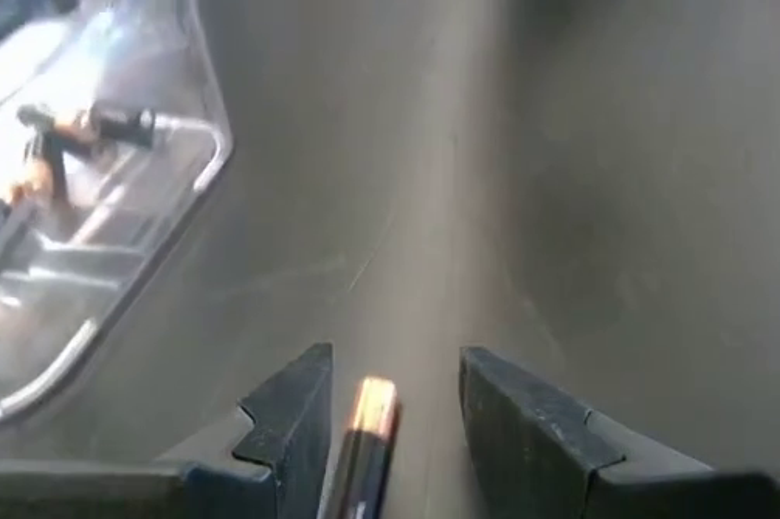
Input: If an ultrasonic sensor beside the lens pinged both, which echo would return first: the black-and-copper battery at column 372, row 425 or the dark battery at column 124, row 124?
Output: the black-and-copper battery
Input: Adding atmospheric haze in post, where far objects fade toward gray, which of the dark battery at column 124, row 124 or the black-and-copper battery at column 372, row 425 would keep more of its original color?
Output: the black-and-copper battery
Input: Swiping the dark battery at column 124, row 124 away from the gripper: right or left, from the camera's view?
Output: left
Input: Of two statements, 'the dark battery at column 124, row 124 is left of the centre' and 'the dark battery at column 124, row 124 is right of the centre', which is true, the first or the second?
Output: the first
